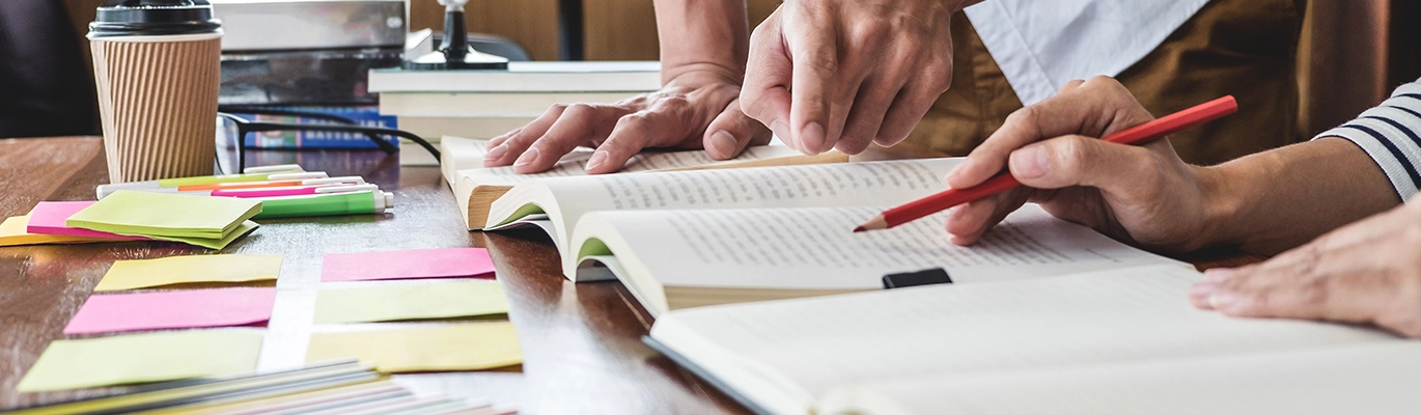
| distance from the surface at (146, 18) to the red pencil near (1010, 181) | 18 inches |
| viewer distance to the red pencil near (1010, 181) | 27 inches |
| proximity winner the yellow sticky note near (144, 360) vs the surface at (1205, 221) | the yellow sticky note near (144, 360) |
| measured depth of the surface at (157, 19) | 35 inches |
